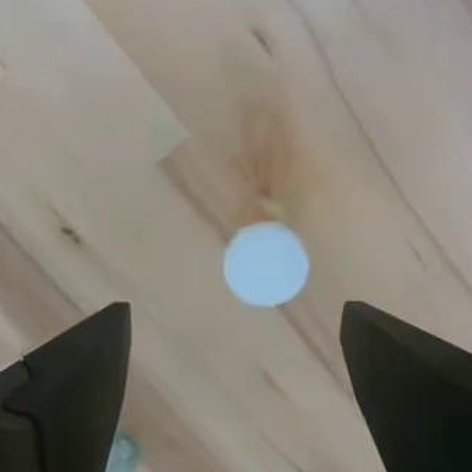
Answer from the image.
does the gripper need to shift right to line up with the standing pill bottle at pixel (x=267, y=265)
Yes.
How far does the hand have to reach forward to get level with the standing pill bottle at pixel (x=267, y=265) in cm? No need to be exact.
4 centimeters.
